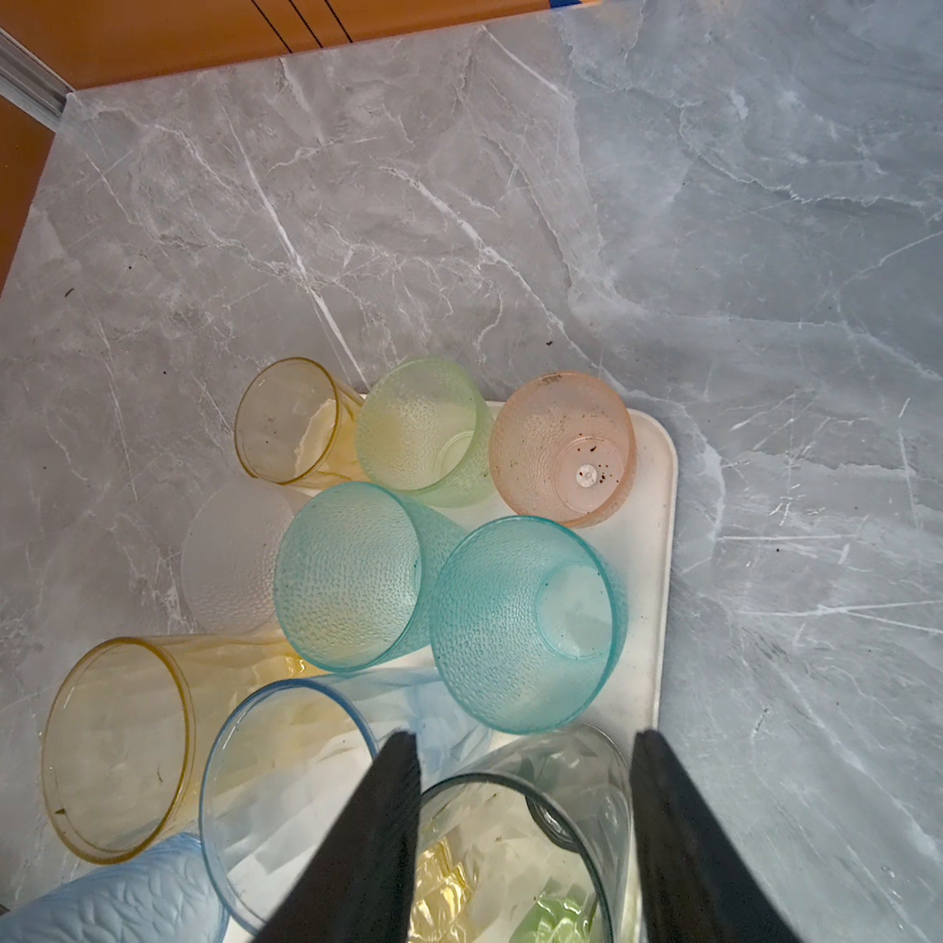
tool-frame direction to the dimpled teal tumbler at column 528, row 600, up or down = Down.
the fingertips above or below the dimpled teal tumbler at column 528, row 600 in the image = Below.
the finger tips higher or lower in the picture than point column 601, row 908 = Higher.
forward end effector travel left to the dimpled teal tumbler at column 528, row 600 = 10.5 cm.
